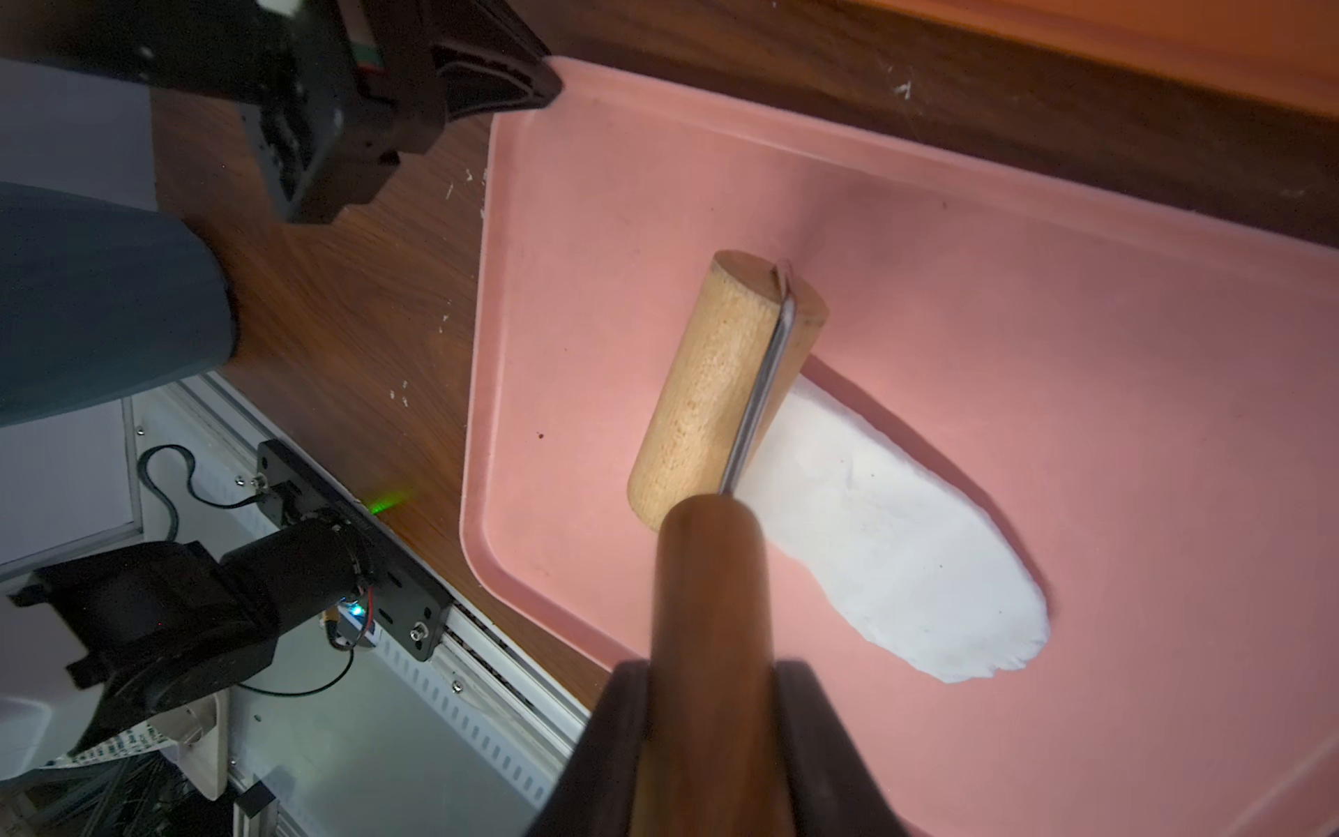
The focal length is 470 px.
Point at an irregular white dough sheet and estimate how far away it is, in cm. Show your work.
Position in the image: (913, 565)
Opposite edges: (842, 615), (944, 481)
Apparent span = sqrt((944 - 842)^2 + (615 - 481)^2) = 168 px
True span ≈ 7.2 cm
Distance from the camera = focal length * true span / apparent span = 470 * 7.2 / 168 = 20.1 cm
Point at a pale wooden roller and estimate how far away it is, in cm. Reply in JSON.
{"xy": [722, 347], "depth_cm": 13.4}
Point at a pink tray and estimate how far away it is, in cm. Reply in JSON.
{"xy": [1085, 344], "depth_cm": 15.9}
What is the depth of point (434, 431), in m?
0.291
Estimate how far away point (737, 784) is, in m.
0.063
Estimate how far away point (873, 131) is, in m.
0.168
